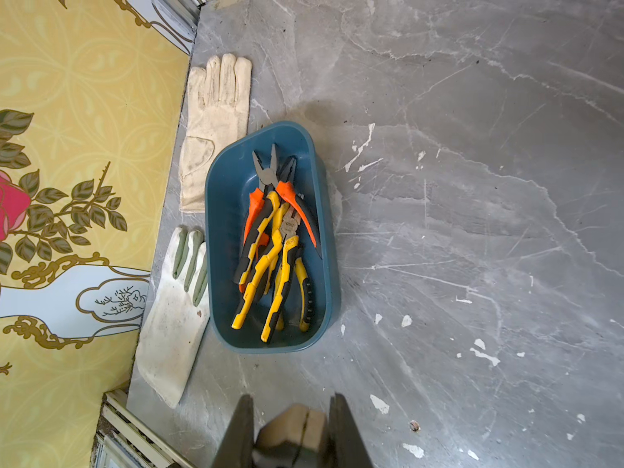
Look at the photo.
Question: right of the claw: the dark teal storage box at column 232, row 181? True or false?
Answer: False.

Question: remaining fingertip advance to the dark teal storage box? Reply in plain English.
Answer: I'd say 32.8 cm.

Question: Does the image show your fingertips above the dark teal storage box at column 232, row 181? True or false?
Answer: False.

